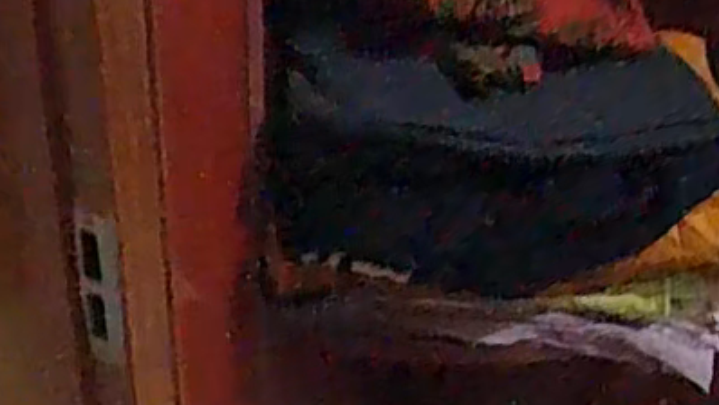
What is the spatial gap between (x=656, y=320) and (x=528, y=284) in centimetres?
11.7

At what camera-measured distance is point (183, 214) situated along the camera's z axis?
0.849 metres

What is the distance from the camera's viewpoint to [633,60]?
2.970 feet

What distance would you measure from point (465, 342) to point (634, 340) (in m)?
0.153

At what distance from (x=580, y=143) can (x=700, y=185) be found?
0.108 m

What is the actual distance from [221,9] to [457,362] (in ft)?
1.261

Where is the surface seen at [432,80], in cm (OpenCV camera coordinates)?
(6.5, -10.9, 92.1)

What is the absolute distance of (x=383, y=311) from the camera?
914 millimetres

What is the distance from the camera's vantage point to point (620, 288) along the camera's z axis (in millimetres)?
907

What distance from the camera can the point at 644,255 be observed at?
89.0 centimetres

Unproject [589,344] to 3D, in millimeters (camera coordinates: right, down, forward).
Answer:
(210, 129, 935)

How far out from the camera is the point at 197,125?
835mm

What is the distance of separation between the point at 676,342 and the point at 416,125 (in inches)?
12.19

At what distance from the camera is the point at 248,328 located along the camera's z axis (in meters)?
0.910

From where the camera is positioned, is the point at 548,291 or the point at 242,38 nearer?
the point at 242,38

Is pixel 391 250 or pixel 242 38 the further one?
pixel 391 250

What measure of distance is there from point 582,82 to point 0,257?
0.511 meters

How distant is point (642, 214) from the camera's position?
90.9cm

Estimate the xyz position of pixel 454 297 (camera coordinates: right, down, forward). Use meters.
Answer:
(0.086, 0.086, 0.928)

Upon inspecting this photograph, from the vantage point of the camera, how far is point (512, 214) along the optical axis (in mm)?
925

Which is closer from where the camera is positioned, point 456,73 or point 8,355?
point 8,355
